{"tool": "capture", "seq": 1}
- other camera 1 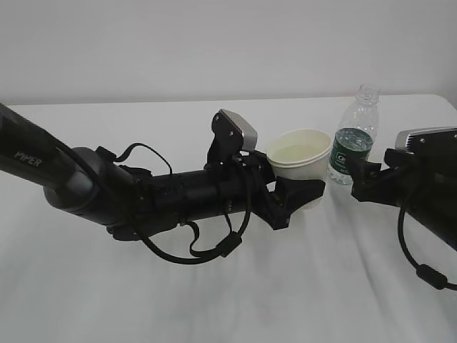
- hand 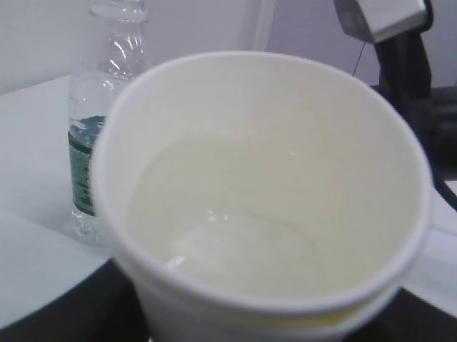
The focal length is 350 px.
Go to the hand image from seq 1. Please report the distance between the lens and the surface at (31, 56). The surface at (31, 56) sits about 42.0 centimetres away.
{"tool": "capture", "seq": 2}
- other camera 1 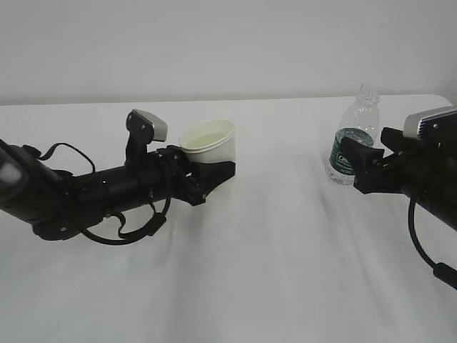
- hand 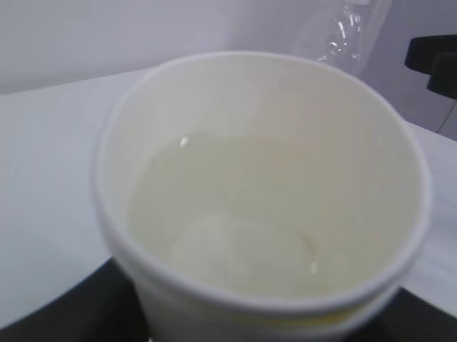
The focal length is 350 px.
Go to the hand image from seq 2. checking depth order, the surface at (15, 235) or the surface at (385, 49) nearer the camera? The surface at (15, 235) is in front.
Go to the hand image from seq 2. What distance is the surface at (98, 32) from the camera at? The surface at (98, 32) sits about 38.2 centimetres away.
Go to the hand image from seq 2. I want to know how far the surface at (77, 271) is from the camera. Around 18.3 centimetres.
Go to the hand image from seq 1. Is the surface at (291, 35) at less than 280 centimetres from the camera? Yes
